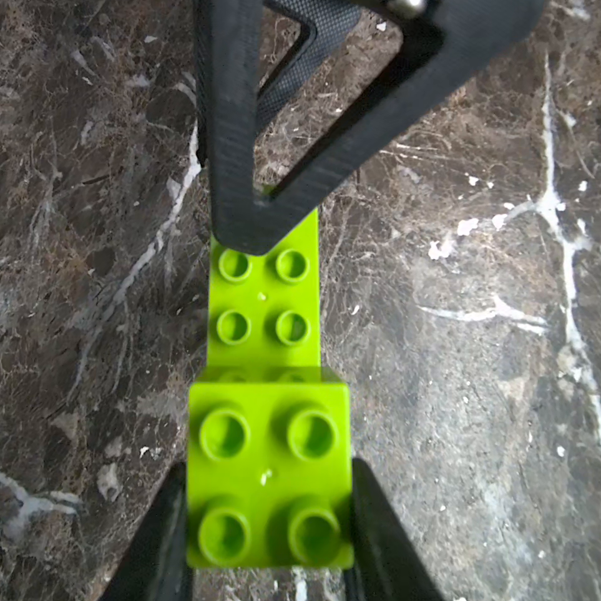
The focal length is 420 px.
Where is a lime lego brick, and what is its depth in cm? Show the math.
Position in the image: (267, 445)
Edges: (190, 390), (348, 390)
Size in the image = 348 − 190 = 158 px
Physical size ≈ 3.1 cm
Distance from the camera = focal length × physical size ÷ size in the image = 420 × 3.1 ÷ 158 = 8.2 cm
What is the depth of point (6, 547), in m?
0.216
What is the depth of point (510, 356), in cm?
23.5
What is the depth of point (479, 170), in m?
0.261
